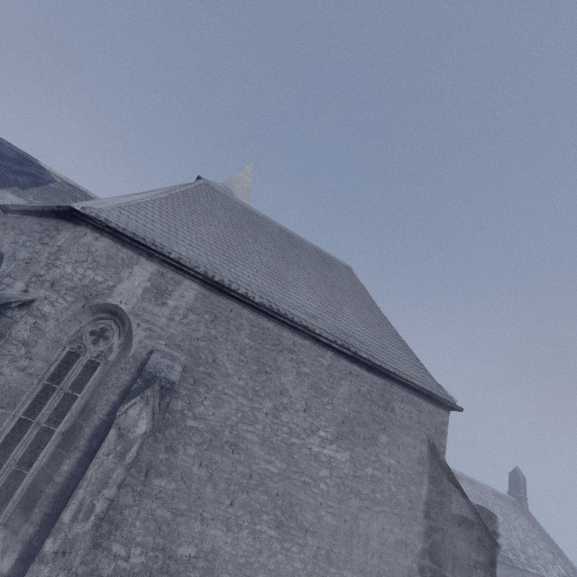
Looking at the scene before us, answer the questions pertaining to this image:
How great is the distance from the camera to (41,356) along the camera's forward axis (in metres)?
4.98

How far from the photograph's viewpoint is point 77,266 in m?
5.51

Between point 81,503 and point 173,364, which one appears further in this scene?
point 173,364

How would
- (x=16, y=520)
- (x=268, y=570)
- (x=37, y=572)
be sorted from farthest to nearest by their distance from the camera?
(x=268, y=570)
(x=16, y=520)
(x=37, y=572)

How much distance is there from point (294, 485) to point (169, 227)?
21.0 ft

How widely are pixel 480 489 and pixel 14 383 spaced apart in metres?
46.2

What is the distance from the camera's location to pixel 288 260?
31.1 ft

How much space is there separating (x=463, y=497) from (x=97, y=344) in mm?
8506

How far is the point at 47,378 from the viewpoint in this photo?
5070 millimetres

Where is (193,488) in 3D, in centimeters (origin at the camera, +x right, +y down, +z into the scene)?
(-169, 356, 514)

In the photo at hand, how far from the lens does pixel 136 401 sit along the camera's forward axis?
418 cm

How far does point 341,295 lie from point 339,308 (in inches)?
38.9

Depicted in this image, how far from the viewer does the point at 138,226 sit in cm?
641

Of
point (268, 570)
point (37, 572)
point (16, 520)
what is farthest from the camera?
point (268, 570)

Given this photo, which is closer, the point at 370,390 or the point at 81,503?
the point at 81,503

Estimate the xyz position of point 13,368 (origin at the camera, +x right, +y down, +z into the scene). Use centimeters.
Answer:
(-450, 130, 471)

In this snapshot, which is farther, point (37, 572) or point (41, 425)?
point (41, 425)

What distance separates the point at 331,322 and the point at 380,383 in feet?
6.37

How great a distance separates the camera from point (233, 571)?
5000 millimetres

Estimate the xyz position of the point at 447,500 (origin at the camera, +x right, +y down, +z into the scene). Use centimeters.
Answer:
(365, 487, 661)

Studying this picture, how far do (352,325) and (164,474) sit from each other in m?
5.60

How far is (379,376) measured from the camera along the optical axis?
730 cm

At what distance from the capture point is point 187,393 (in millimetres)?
5555
